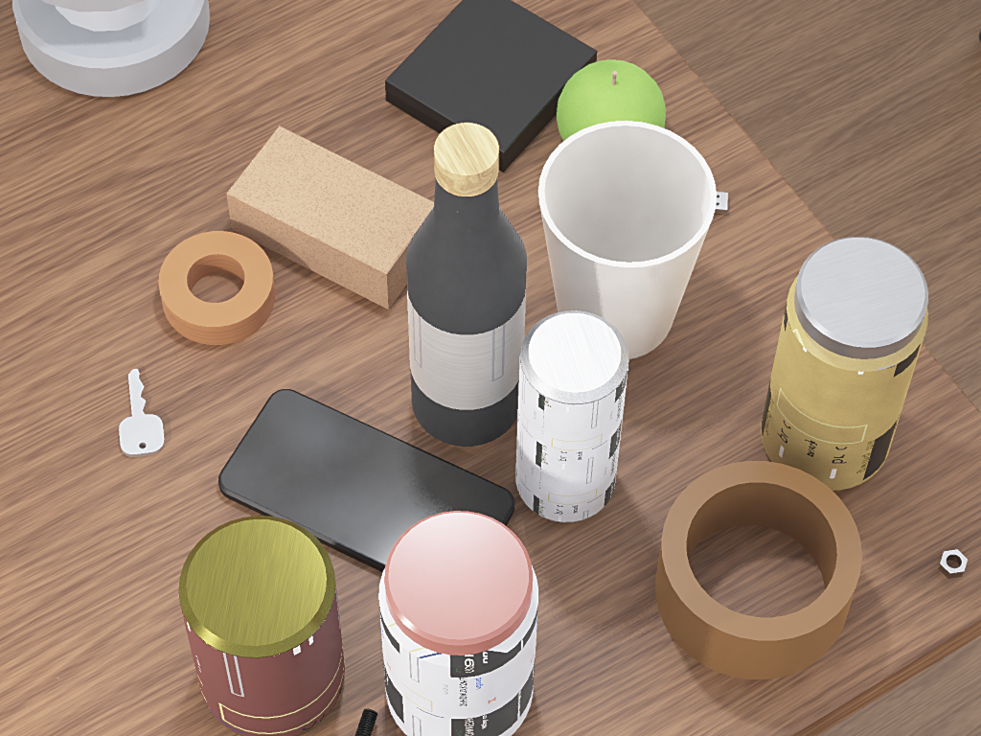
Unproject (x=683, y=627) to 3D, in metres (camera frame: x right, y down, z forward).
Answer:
(0.098, 0.131, 1.238)

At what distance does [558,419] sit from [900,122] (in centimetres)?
133.1

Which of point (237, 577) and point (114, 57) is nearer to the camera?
point (237, 577)

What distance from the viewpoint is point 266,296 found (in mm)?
1342

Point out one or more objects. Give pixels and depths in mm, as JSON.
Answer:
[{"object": "can", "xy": [570, 415], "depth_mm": 1191}, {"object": "nut", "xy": [953, 557], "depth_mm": 1282}]

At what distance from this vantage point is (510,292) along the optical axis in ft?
3.945

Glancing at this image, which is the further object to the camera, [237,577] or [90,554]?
[90,554]

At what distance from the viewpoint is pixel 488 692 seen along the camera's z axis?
1.159 metres

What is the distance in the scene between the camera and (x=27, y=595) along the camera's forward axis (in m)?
1.270

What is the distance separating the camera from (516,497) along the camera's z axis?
130.1 cm

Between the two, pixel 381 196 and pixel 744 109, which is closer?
pixel 381 196

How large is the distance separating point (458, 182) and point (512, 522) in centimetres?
23.5

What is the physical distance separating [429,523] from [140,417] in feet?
0.800

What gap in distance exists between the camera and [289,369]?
1341 mm

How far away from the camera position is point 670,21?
8.226ft

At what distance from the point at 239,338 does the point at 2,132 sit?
0.202 m

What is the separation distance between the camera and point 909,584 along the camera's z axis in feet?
4.191

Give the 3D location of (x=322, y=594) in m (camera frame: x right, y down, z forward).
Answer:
(-0.079, 0.106, 1.150)
